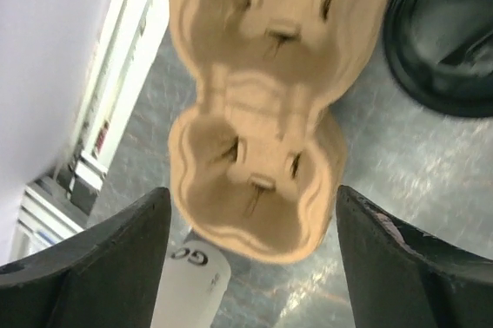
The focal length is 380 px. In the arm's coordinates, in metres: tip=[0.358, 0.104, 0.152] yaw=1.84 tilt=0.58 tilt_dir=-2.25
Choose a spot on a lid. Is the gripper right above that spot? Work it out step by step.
Lid: pixel (492, 21)
Spot straight below the gripper: (295, 135)
Gap right in the picture ≈ 0.090 m
Gap up in the picture ≈ 0.059 m
Picture right, in the arm's axes = (cos(yaw), sin(yaw)) = (cos(1.84), sin(1.84)) = (-0.266, 0.964)
Picture up, in the arm's axes = (-sin(yaw), cos(yaw)) = (-0.964, -0.266)
Move = gap right · picture right + gap up · picture up = 0.090 · (-0.266, 0.964) + 0.059 · (-0.964, -0.266) = (-0.081, 0.071) m
Goal = tip + move = (0.358, 0.104) + (-0.081, 0.071) = (0.277, 0.175) m
Length of the move = √((-0.081)² + 0.071²) = 0.108 m
Lined up (within 0.02 m)? 0.108 ≥ 0.02, so no
